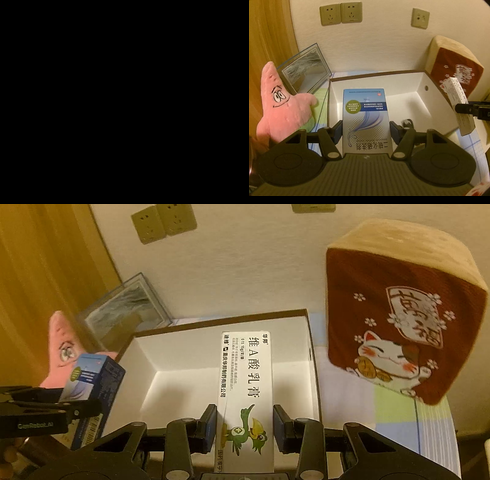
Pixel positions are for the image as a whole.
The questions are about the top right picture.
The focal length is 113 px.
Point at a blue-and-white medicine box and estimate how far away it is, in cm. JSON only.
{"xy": [363, 114], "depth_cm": 14.5}
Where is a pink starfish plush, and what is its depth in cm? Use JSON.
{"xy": [282, 105], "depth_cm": 22.2}
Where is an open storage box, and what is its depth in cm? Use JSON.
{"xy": [407, 84], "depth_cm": 41.0}
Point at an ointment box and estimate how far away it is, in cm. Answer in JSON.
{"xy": [455, 91], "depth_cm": 17.7}
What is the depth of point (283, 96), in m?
0.243
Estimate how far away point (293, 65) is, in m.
0.339
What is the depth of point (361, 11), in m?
0.349
